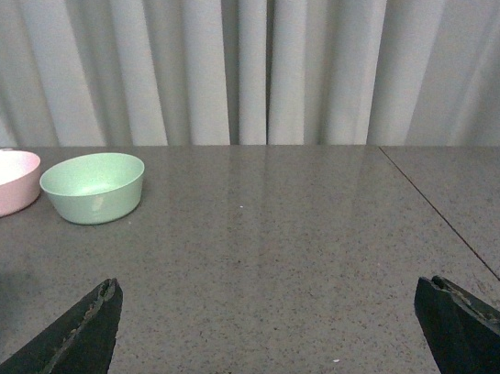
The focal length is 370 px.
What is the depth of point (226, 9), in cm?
53.7
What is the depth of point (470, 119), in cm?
64.3
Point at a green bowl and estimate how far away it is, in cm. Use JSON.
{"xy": [94, 200], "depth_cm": 38.3}
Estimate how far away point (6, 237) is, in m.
0.39
